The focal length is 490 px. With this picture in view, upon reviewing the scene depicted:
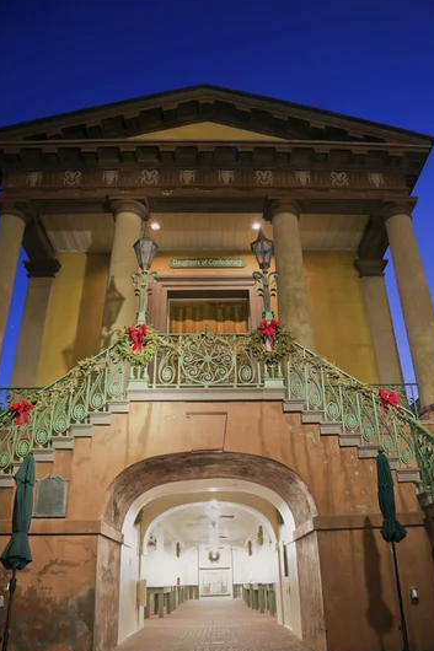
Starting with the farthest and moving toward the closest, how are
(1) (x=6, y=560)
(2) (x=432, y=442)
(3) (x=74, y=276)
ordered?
(3) (x=74, y=276)
(2) (x=432, y=442)
(1) (x=6, y=560)

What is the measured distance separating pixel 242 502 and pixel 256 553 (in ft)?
24.8

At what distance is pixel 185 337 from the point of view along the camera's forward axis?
9.01 m

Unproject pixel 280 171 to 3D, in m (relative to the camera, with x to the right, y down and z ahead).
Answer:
(1.80, -4.34, 13.81)

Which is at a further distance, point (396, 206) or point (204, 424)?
point (396, 206)

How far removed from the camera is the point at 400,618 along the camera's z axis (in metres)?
6.82

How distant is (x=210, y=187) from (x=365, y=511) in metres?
9.39

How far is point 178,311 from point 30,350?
182 inches

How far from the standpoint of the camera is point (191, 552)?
30871mm

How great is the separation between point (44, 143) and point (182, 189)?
12.9 ft

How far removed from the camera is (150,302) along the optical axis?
1504 cm

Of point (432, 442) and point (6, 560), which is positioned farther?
point (432, 442)

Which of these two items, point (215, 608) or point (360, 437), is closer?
point (360, 437)

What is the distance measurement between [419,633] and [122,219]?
426 inches

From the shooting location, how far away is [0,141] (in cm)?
1344

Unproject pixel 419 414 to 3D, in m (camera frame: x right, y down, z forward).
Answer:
(4.52, 1.99, 10.74)

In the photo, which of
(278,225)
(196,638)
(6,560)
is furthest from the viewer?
(278,225)

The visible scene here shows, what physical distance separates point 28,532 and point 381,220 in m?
12.0

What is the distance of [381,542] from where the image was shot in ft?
24.0

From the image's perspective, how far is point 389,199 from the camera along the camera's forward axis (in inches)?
523

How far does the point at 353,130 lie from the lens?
45.7 ft

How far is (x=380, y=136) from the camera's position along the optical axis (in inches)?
544

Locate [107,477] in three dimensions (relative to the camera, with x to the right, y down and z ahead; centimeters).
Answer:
(-173, 241, 767)
